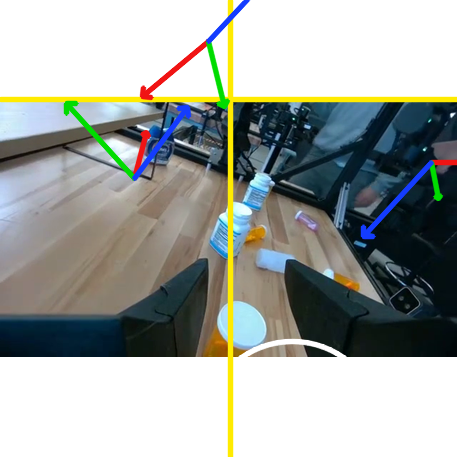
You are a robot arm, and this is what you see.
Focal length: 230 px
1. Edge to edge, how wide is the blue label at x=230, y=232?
4.7 centimeters
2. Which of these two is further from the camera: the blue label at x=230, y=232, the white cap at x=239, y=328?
the blue label
